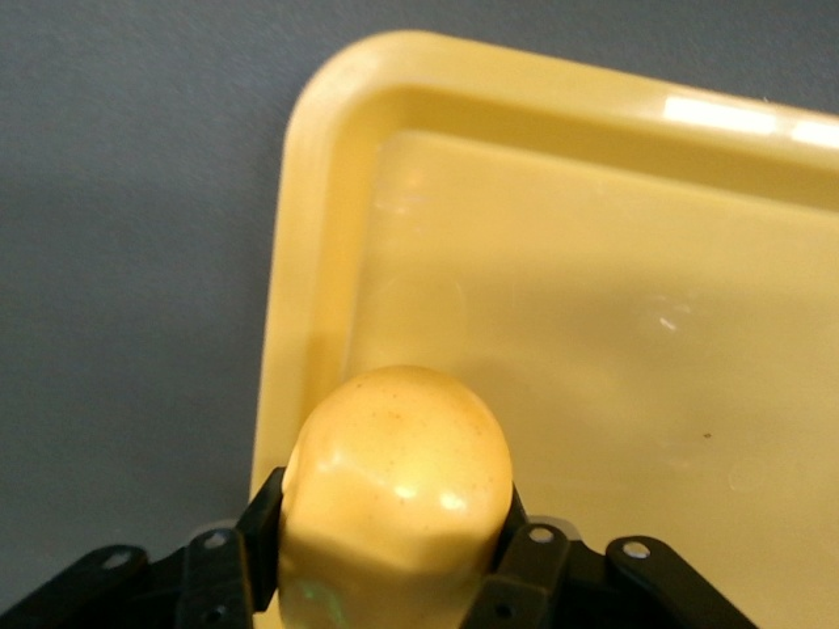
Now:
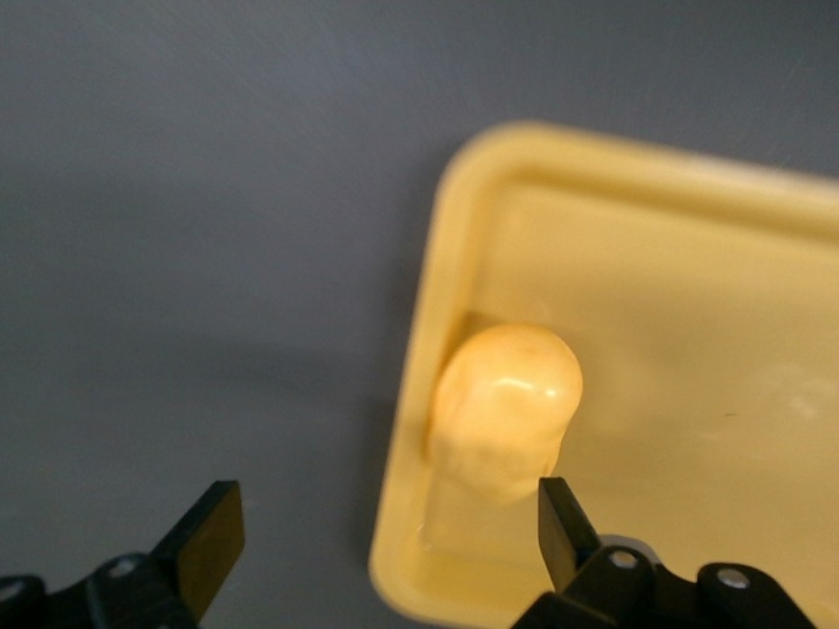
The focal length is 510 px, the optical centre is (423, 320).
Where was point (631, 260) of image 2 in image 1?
[569, 234]
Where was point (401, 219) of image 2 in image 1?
[254, 184]
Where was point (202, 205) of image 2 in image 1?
out of view
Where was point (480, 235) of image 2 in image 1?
[361, 203]
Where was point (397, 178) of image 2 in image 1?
[244, 126]
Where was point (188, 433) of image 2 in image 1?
out of view
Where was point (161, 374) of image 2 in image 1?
out of view
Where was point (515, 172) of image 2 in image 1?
[398, 107]
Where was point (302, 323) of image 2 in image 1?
[131, 331]
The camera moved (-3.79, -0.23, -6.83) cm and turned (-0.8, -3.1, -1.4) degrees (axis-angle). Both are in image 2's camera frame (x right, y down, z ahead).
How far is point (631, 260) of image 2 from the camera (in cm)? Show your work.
Same point in image 1: (569, 234)
Lens distortion: small
Corrected for the turn = (569, 234) rotated by (0.8, 3.1, 1.4) degrees = (602, 229)
Disparity in y = 229 − 260 = -31 px
Pixels from centre = 229 − 320 = -91 px
Depth = (focal length × move down − pixels from centre × move ahead) / disparity = (510 × (-0.23) − (-91) × (-6.83)) / (-31) = (-117.3 − 621.53) / (-31) = -738.83 / (-31) = 23.8 cm
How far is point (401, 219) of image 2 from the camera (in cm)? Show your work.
Same point in image 1: (254, 184)
Lens distortion: small
Corrected for the turn = (254, 184) rotated by (0.8, 3.1, 1.4) degrees = (287, 175)
Disparity in x = 287 − 401 = -114 px
Pixels from centre = 287 − 423 = -136 px
Depth = (focal length × move right − pixels from centre × move ahead) / disparity = (510 × (-3.79) − (-136) × (-6.83)) / (-114) = (-1932.9 − 928.88) / (-114) = -2861.78 / (-114) = 25.1 cm
